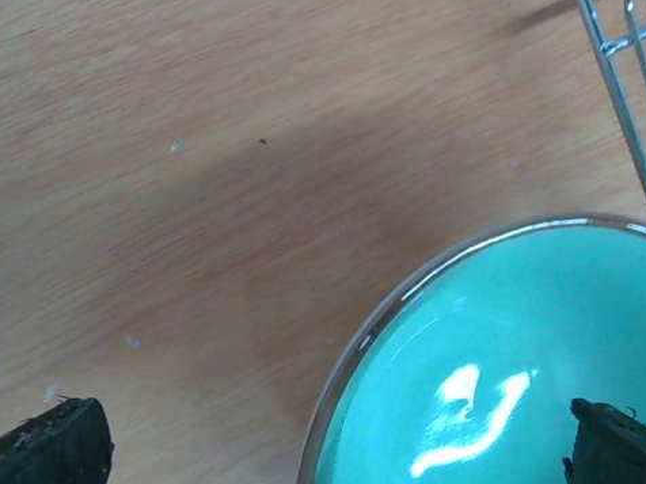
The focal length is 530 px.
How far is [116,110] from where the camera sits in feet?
0.489

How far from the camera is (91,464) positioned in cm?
8.9

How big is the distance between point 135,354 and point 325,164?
0.078 metres

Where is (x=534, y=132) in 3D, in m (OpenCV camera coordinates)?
(0.070, -0.037, 0.175)

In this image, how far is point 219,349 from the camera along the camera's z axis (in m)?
0.157

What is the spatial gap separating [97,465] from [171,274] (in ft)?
0.228

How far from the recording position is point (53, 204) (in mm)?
147

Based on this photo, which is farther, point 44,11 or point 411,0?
point 411,0

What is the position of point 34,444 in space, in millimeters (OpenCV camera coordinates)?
(-40, 28, 73)

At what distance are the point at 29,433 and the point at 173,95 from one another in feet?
0.338

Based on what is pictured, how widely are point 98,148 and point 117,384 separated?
6.7cm

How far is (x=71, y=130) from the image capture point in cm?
14.7

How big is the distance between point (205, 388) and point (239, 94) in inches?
3.43

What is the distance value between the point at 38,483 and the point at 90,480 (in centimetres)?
1.6

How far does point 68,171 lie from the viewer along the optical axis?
0.147 m

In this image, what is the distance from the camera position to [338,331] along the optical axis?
16.4 centimetres

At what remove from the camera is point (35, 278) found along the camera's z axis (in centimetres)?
14.7

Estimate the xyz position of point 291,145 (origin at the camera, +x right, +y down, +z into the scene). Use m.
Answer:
(-0.009, -0.029, 0.159)

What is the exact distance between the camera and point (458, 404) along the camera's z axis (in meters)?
0.148
